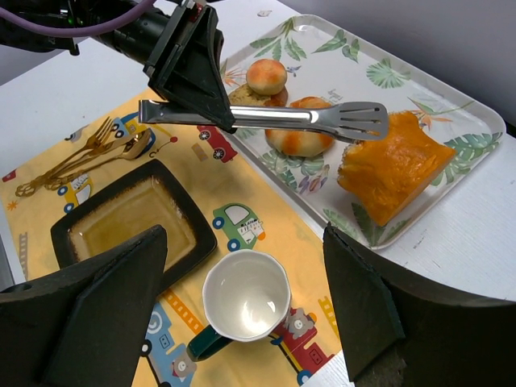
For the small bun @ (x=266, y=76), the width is 6.5 centimeters.
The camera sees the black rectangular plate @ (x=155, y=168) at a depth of 48.9 centimeters.
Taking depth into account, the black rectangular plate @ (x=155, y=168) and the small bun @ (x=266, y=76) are 22.5 centimeters apart.
